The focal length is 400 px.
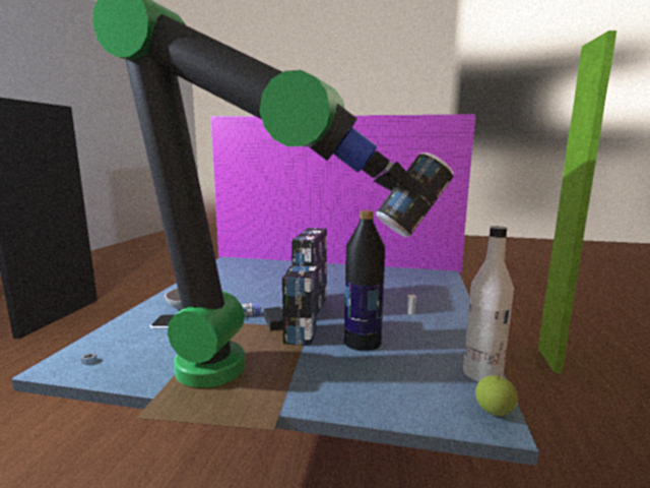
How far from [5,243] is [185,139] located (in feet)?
6.74

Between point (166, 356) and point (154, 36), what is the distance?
2.048 ft

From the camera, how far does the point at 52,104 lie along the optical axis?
93.13 inches

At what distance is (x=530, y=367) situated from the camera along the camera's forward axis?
77.98 inches

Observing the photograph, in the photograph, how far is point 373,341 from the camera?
0.89 m

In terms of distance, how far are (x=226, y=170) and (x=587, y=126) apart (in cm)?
154.7

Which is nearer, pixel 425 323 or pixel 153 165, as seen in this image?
pixel 153 165

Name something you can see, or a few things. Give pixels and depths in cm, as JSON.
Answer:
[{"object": "can", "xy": [409, 204], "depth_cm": 59.7}, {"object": "box", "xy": [273, 317], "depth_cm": 99.9}, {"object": "bottle", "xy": [489, 312], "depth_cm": 73.9}]

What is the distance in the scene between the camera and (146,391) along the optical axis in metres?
0.73

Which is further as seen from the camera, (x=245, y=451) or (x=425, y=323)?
(x=245, y=451)

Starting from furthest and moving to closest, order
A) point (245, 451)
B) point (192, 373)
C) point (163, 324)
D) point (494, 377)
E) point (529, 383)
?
point (529, 383)
point (245, 451)
point (163, 324)
point (192, 373)
point (494, 377)

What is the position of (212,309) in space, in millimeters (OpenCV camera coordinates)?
(-212, 124, 748)

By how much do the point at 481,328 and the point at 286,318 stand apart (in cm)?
41.2

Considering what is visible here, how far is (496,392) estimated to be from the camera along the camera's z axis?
2.143ft

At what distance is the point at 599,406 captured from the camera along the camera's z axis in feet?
5.52

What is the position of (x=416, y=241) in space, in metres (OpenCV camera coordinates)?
(0.346, -0.010, 1.488)

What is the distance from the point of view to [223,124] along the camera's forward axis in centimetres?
152.9

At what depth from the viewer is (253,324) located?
101.6 centimetres
